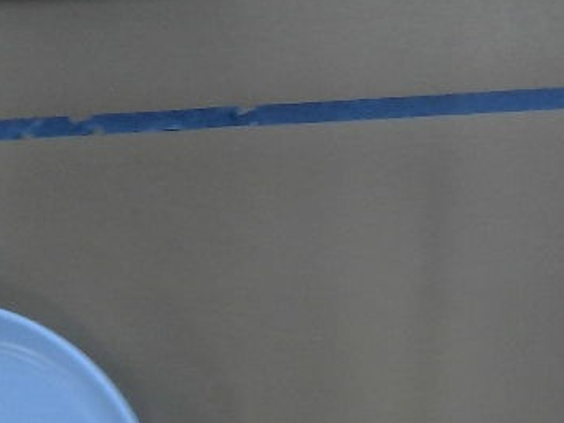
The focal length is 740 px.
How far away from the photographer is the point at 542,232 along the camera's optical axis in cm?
33.0

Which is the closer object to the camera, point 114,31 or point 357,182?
point 357,182

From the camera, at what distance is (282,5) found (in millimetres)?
358

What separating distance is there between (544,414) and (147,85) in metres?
0.239

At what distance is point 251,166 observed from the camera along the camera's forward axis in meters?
0.351

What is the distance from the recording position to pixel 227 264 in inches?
13.69

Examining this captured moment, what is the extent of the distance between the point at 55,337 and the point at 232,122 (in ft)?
0.420

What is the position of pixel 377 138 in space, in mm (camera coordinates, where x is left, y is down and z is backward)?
(-45, -34, -345)

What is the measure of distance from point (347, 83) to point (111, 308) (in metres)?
0.155

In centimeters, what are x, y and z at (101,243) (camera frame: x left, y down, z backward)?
(8.7, 1.6, -35.7)

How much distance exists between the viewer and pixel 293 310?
34.1cm

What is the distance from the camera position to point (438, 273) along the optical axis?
13.14 inches

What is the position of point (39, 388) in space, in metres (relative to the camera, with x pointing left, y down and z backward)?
(0.115, 0.084, -0.349)

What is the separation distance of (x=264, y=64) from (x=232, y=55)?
0.053 ft

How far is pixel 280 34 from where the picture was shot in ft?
1.170

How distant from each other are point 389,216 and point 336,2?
0.104 m

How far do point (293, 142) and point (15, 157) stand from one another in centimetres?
13.7

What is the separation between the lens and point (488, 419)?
32.4cm

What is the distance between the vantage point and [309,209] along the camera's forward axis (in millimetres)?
345
